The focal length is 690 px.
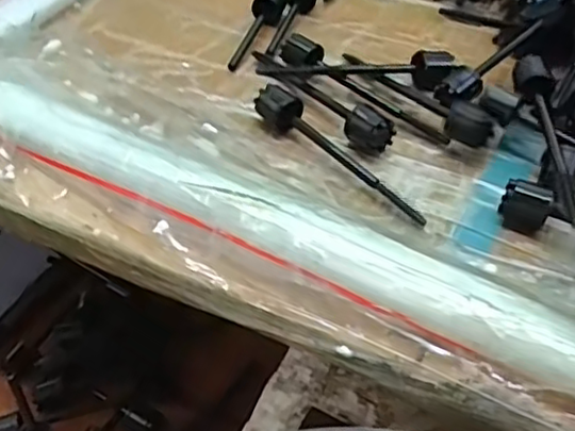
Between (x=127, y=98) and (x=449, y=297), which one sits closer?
(x=449, y=297)

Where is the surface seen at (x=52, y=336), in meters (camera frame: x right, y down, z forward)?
(-0.122, 0.063, 0.358)

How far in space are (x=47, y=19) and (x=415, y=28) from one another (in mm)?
181

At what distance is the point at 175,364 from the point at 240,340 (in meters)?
0.04

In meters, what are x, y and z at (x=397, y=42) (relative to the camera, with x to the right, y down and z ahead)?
(0.054, -0.085, 0.341)

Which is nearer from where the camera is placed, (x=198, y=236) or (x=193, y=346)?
(x=198, y=236)

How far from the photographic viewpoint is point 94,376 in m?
0.34

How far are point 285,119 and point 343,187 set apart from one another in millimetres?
40

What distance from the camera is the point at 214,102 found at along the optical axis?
29.6 cm

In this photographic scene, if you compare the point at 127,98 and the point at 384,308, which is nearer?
the point at 384,308

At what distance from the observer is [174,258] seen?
0.23m

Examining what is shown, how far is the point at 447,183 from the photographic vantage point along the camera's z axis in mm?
264

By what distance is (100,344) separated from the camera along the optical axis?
0.35m

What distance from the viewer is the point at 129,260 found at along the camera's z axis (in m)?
0.24

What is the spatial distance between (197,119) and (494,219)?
0.12m

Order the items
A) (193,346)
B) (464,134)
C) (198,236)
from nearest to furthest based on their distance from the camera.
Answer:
(198,236) < (464,134) < (193,346)

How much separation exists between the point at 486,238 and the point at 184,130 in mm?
122

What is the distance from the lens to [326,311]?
21.2cm

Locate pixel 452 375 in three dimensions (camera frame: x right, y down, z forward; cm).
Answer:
(4.7, 4.5, 19.7)

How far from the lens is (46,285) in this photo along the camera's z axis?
392 mm

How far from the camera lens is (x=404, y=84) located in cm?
31.0

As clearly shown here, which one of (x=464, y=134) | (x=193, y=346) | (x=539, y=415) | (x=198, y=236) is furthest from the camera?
(x=193, y=346)
